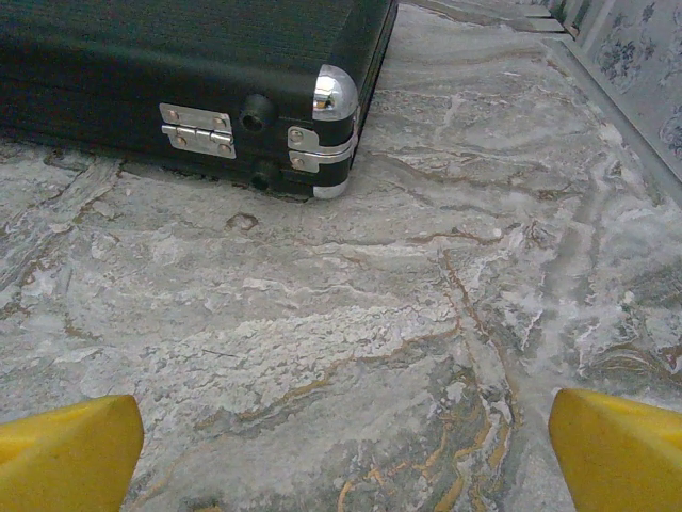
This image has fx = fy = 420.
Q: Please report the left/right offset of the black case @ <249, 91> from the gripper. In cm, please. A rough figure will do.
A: 4 cm to the left
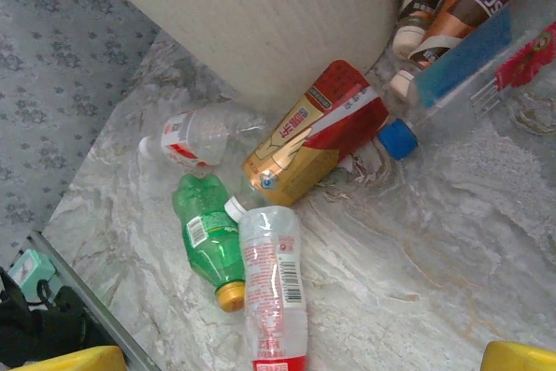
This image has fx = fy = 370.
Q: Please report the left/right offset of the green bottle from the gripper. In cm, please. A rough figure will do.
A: 9 cm to the left
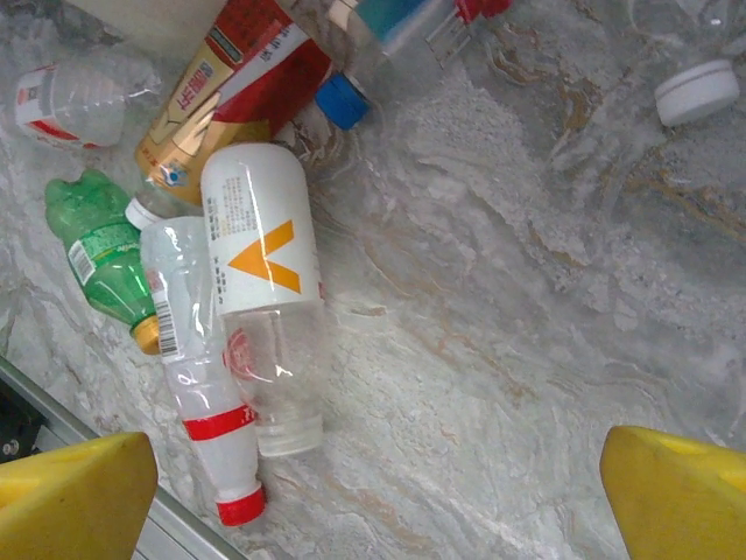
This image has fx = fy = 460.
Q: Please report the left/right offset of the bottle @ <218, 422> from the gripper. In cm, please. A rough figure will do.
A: 10 cm to the left
